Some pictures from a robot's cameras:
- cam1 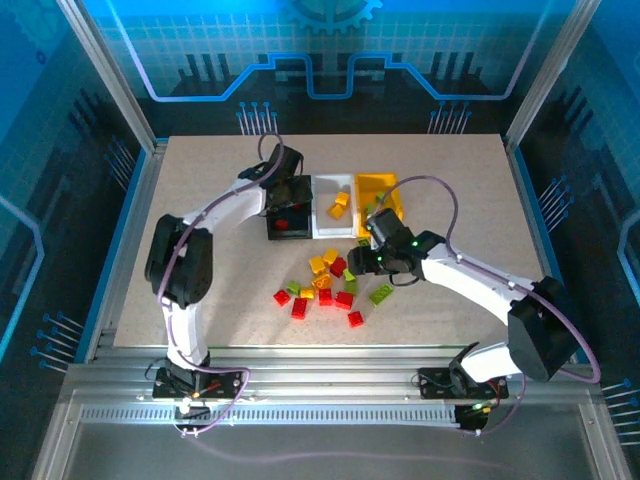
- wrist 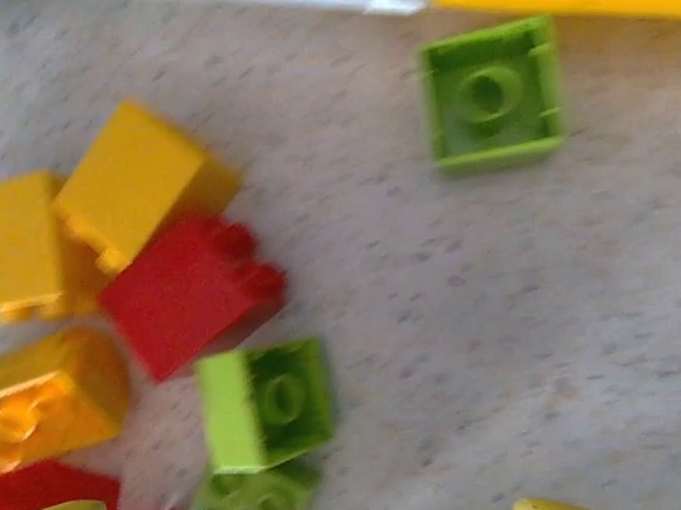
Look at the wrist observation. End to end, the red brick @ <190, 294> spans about 47 mm.
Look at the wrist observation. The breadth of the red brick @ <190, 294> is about 33 mm.
